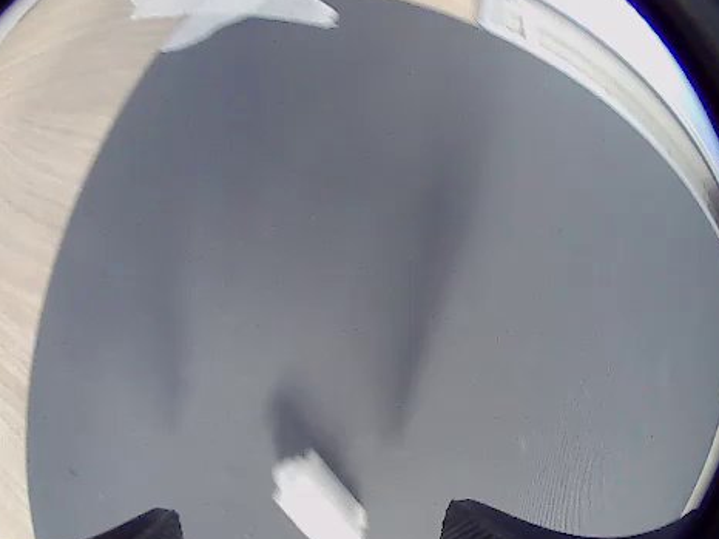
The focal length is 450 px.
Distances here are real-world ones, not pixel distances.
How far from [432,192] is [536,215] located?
0.035 meters

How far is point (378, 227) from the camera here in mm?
121

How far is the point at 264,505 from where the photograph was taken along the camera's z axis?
0.351 ft

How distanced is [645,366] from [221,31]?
0.208 meters

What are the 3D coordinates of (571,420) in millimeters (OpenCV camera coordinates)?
(71, 47, 115)

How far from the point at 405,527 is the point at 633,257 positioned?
0.124 metres

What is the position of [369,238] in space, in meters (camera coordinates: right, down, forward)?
(0.003, -0.008, 0.121)

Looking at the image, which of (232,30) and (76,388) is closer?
(76,388)

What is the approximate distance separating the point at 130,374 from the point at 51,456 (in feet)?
0.188

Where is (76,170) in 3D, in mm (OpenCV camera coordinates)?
(-101, -39, 121)

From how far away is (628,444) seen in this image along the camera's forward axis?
115 millimetres

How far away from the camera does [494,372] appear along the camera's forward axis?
0.382 feet

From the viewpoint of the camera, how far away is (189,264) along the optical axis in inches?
4.61

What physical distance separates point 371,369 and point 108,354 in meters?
0.079

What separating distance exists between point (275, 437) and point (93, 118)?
13.3cm

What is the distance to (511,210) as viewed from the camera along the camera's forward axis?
0.124 m

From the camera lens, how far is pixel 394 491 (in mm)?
110

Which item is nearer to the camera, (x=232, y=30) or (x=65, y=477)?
(x=65, y=477)

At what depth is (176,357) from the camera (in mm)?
113

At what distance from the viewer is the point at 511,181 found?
12.6 cm
